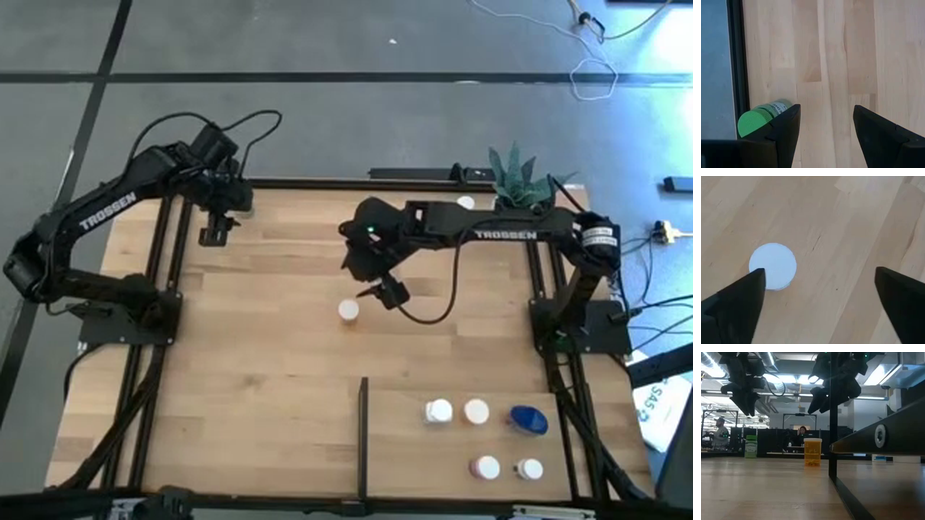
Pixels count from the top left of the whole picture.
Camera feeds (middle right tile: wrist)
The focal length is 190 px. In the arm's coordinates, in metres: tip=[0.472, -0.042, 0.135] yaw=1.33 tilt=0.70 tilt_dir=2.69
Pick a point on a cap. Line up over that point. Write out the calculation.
Cap: at (772, 265)
Going straight down, the gripper lands at: (793, 295)
Offset right in the picture ≈ -0.029 m
Offset up in the picture ≈ 0.023 m
Picture right, in the arm's axes = (cos(yaw), sin(yaw)) = (cos(1.33), sin(1.33)) = (0.238, 0.971)
Picture up, in the arm's axes = (-sin(yaw), cos(yaw)) = (-0.971, 0.238)
Move = offset right × picture right + offset up × picture up = -0.029 × (0.238, 0.971) + 0.023 × (-0.971, 0.238) = (-0.029, -0.023) m
Target = tip + move = (0.472, -0.042) + (-0.029, -0.023) = (0.443, -0.065) m
Length of the move = √((-0.029)² + (-0.023)²) = 0.037 m
Lined up before moving (within 0.02 m)? 0.037 ≥ 0.02, so no
